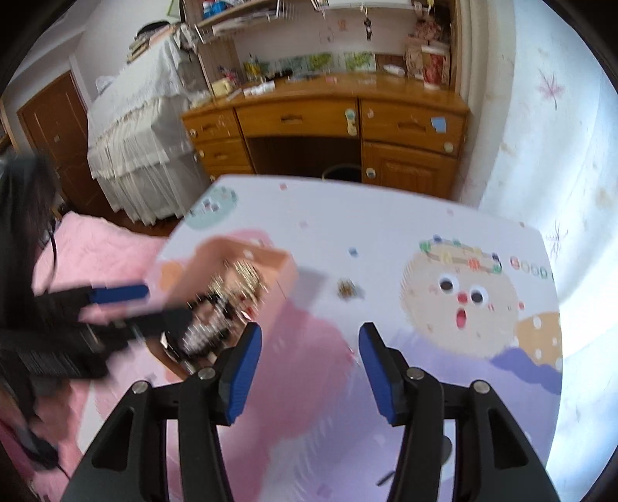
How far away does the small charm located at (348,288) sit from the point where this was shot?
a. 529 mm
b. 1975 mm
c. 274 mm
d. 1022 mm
c
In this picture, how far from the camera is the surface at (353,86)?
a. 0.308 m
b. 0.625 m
b
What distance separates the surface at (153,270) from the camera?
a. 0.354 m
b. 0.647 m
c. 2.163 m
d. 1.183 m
a
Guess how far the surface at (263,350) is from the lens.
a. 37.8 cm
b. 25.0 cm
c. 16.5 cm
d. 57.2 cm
b
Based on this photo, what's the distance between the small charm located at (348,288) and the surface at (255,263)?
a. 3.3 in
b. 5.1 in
b
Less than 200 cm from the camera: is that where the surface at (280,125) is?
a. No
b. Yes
b
